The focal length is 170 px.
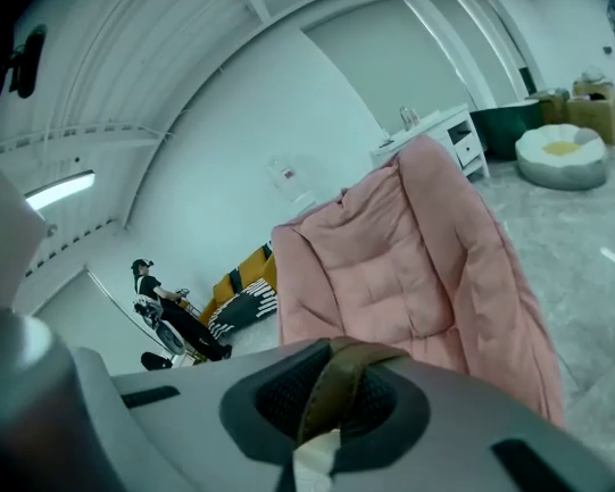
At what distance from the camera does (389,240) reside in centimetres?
46.2

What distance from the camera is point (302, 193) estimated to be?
1.75 m

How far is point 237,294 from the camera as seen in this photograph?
7.709 feet

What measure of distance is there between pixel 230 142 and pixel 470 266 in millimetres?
2346

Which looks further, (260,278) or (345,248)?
(260,278)

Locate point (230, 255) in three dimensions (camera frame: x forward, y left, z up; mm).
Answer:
(2480, 1151, -124)

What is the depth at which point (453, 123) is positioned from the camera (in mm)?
1065

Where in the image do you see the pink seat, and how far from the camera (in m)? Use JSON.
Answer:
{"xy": [420, 267], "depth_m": 0.404}

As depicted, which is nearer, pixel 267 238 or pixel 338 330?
pixel 338 330

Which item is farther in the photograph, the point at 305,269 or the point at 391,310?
the point at 305,269

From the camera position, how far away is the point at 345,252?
536 millimetres

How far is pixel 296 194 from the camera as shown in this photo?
174.3 centimetres

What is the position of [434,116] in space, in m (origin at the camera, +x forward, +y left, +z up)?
(1.226, -1.218, 1.343)

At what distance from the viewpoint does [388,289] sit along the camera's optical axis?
48.1cm

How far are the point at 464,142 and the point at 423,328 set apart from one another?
1.82m

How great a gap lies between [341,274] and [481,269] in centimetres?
40.0

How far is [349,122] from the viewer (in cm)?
158.2

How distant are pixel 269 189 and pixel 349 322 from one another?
184.2cm
